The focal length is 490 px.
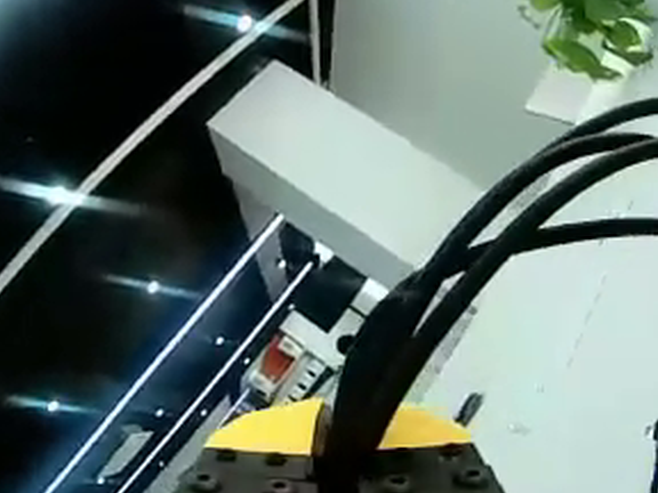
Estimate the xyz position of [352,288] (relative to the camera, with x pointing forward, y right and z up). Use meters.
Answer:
(3.946, 0.194, -0.348)

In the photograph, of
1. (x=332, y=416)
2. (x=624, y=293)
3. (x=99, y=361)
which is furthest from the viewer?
(x=99, y=361)

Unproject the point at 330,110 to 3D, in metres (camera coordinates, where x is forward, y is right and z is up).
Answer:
(3.152, 0.006, 0.908)

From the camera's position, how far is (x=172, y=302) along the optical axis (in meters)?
4.673

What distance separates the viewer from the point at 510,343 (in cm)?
65.6

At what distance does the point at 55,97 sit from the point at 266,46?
1700 mm

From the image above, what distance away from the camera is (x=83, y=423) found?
14.627ft

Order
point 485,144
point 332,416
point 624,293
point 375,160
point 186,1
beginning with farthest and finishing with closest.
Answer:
point 485,144
point 375,160
point 186,1
point 624,293
point 332,416

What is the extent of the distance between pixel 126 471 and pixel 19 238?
392.2cm

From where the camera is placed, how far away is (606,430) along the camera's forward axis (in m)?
0.282

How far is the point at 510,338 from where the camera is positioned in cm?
67.0

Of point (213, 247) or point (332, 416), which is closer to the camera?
point (332, 416)

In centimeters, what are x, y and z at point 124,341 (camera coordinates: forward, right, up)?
(439.0, -198.3, -98.5)

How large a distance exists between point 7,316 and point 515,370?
3.468m

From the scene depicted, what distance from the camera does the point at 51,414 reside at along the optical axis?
3.941 m

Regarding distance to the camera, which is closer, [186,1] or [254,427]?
[254,427]

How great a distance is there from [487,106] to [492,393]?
3122 millimetres

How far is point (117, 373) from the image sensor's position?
4.574 metres

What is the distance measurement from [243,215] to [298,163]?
6.172 ft

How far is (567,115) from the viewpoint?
127.9cm

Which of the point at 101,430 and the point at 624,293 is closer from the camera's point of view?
the point at 624,293

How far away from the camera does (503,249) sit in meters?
0.089

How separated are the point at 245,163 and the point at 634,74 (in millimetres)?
2745
